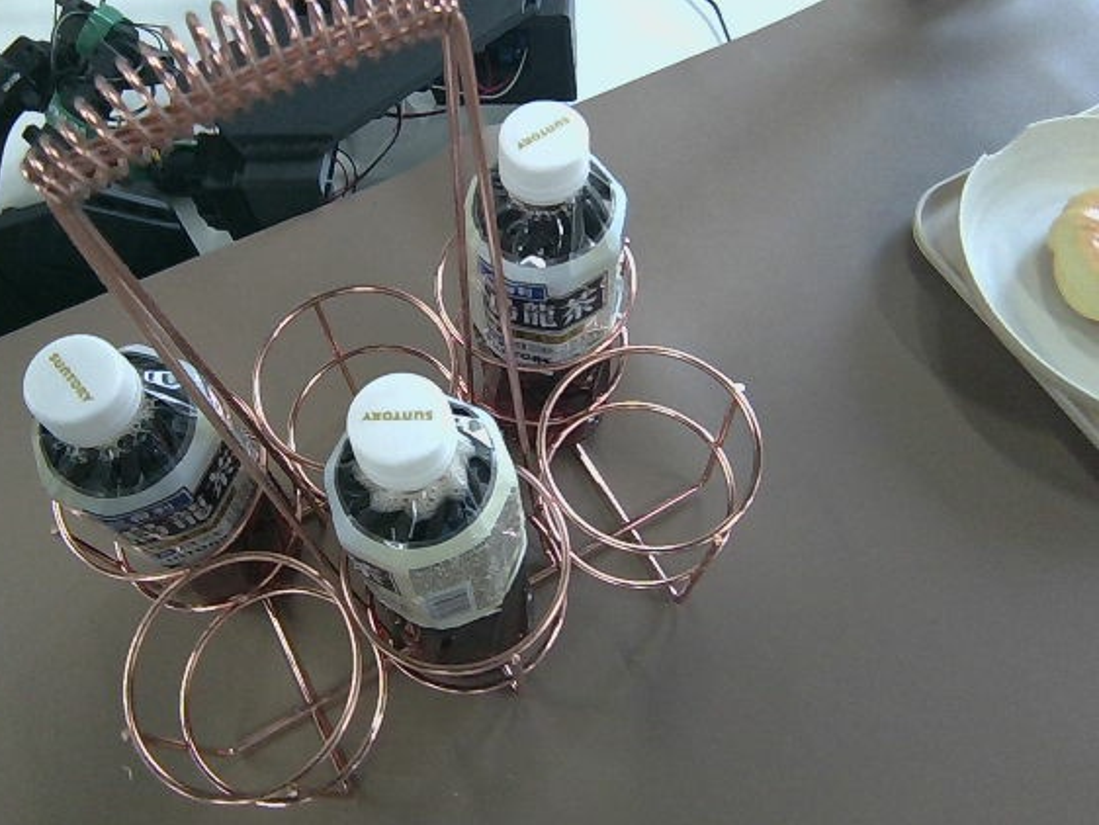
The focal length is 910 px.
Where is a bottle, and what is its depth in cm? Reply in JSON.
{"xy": [423, 491], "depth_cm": 27.1}
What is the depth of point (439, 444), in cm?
25.2
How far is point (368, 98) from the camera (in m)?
0.557
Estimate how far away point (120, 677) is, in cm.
44.0
